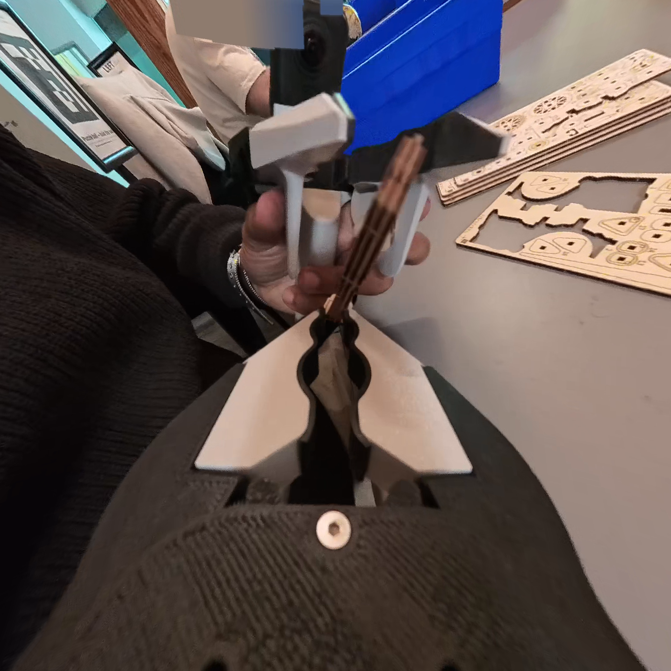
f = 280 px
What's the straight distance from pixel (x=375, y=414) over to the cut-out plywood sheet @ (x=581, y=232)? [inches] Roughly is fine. The distance is about 8 in.
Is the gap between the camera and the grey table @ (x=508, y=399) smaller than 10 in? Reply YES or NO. YES.
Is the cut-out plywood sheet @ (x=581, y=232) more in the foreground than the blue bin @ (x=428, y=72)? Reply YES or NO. YES.
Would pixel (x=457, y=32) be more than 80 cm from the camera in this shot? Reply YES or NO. NO.
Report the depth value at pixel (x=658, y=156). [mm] About 191 mm.
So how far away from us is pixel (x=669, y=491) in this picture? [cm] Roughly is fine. Somewhere near 11 cm.
